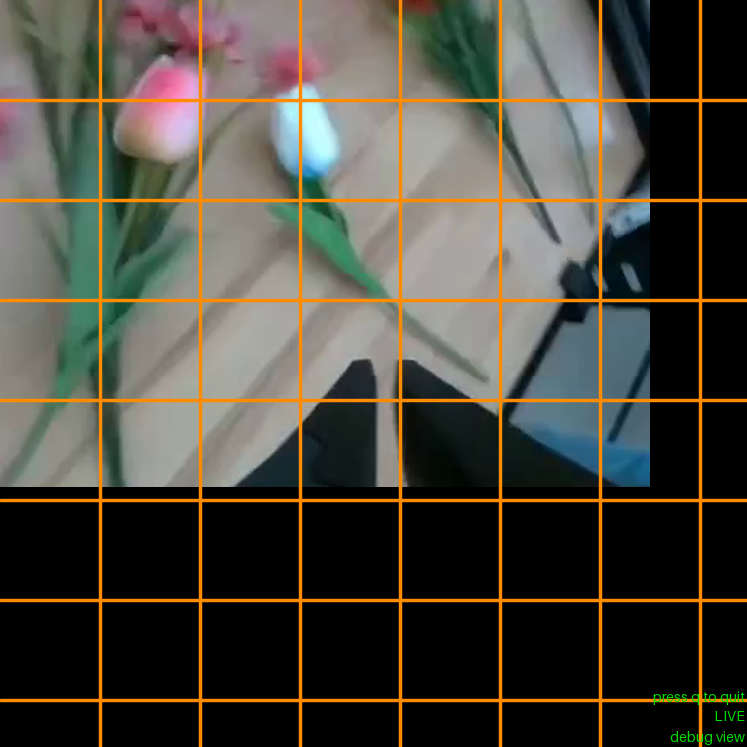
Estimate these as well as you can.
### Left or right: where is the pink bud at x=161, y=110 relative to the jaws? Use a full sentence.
The pink bud at x=161, y=110 is positioned to the gripper's left.

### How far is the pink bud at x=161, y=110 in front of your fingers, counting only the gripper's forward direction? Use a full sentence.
The axial distance from the jaws to the pink bud at x=161, y=110 is 135 mm.

